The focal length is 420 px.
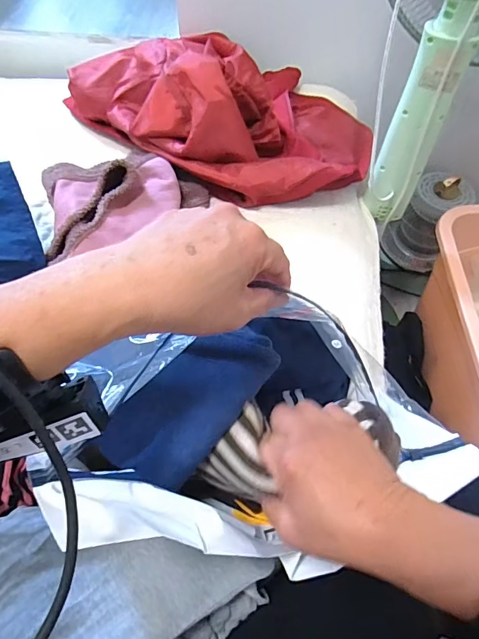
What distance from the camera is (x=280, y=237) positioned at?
0.753 meters

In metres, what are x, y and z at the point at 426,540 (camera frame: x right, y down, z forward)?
(0.112, 0.132, 0.252)

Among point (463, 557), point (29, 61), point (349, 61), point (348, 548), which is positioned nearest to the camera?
point (463, 557)

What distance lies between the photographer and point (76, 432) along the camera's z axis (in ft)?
0.778

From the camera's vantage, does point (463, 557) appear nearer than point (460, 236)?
Yes

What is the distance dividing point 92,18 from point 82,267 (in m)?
1.181

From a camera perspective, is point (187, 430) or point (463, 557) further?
point (187, 430)

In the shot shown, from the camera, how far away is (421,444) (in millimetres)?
446

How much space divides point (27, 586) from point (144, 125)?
2.360ft

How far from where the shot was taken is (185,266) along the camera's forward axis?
224mm

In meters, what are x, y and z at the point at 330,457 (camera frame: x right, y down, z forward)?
(0.062, 0.093, 0.285)

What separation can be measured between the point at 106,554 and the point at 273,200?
592 millimetres

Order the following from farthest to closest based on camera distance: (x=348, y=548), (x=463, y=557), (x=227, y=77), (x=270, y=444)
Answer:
(x=227, y=77) > (x=270, y=444) > (x=348, y=548) > (x=463, y=557)

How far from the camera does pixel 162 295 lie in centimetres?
21.9

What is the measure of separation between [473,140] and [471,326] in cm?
80.0

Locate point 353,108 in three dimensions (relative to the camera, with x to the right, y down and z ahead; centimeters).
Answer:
(27.9, -51.3, 102.8)

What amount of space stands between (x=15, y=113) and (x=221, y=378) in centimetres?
85.0

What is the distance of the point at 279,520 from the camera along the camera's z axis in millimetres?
304

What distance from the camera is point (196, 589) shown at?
0.380m

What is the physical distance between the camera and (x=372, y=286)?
73.1 cm

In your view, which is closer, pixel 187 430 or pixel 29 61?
pixel 187 430

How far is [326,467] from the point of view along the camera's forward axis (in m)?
0.283

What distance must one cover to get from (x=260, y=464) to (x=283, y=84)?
893mm
